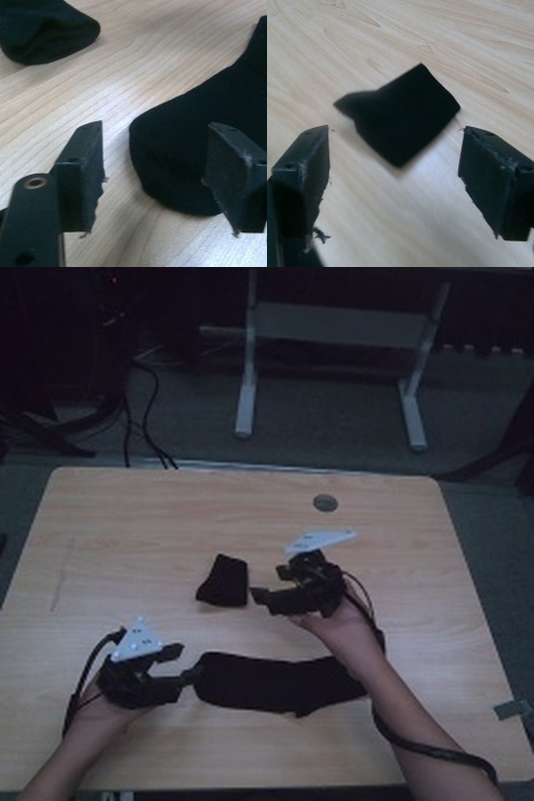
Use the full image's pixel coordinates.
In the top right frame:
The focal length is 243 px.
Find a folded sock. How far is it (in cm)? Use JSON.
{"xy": [403, 113], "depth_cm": 21.0}
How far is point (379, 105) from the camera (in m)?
0.212
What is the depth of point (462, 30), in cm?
29.3
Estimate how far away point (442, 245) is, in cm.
17.7
